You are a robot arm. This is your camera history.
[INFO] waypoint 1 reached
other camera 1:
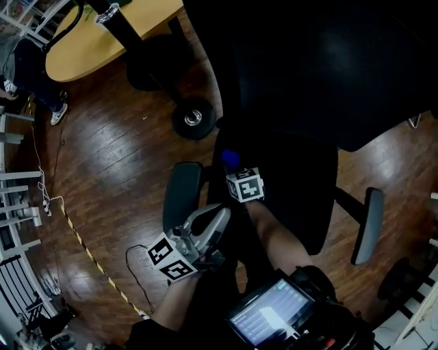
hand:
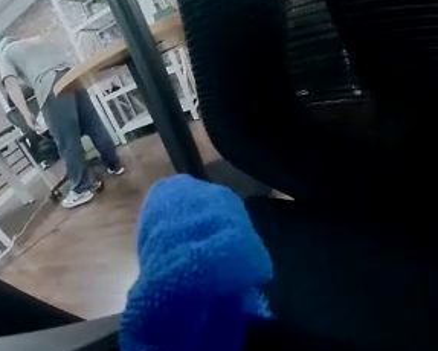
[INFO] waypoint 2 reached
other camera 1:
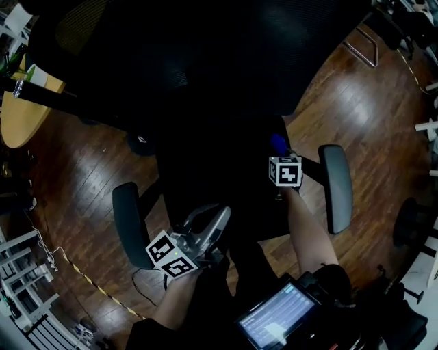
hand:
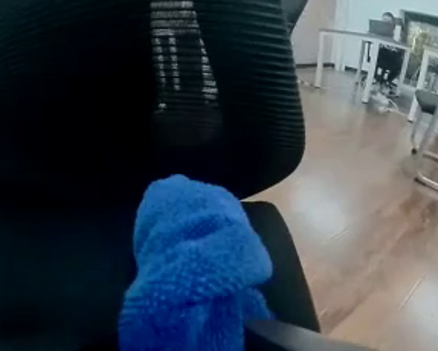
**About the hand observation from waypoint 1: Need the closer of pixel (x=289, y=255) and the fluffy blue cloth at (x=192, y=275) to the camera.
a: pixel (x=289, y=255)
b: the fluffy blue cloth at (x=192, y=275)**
b

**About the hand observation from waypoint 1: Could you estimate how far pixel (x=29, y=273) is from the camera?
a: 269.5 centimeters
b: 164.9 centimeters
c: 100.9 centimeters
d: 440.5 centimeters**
c

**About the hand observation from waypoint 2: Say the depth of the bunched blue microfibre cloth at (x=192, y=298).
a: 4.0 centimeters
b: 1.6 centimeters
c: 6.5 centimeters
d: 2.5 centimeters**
c

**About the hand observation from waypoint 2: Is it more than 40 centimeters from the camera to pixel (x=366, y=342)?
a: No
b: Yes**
b

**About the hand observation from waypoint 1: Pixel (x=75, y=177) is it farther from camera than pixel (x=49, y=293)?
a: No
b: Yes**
b

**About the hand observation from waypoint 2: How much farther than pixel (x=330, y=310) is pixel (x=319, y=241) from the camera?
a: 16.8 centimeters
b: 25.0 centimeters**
b

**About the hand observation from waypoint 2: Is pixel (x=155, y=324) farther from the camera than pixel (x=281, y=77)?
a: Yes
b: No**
b

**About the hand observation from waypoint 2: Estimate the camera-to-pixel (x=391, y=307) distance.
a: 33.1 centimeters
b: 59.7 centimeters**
b

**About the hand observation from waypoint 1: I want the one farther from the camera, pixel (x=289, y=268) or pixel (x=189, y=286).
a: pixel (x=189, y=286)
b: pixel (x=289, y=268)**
b

